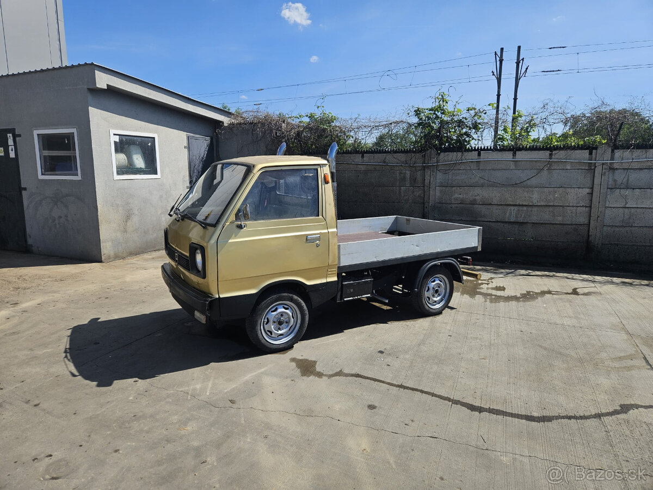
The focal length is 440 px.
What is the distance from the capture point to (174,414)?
3.67m

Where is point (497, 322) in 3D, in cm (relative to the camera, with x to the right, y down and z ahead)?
(228, 104, 592)

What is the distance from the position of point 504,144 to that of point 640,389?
6.37 meters

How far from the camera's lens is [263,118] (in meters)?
11.5

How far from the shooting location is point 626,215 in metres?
8.52

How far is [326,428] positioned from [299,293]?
1.76 m

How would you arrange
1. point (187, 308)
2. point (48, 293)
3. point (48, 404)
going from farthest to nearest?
point (48, 293), point (187, 308), point (48, 404)

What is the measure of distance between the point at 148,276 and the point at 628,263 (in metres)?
9.11

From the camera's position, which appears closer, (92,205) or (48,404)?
(48,404)

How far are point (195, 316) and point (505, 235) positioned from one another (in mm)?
7082

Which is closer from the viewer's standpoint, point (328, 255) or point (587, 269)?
point (328, 255)

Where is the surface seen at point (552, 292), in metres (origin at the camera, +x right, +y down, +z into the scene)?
(3.69, 0.78, 7.23)

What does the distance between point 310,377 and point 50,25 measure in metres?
15.5

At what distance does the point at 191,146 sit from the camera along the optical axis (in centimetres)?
1125

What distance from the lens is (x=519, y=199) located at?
9.13 metres

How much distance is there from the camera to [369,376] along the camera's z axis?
4.38m

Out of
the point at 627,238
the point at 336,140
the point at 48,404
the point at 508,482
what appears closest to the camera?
the point at 508,482

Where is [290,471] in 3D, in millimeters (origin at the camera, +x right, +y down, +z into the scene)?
(-247, 1546, 3027)

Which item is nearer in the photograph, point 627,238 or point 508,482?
point 508,482

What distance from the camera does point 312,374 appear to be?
4.40 m

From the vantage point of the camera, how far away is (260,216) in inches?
181

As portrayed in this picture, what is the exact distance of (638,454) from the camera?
3.21 meters

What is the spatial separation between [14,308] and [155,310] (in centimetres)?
194
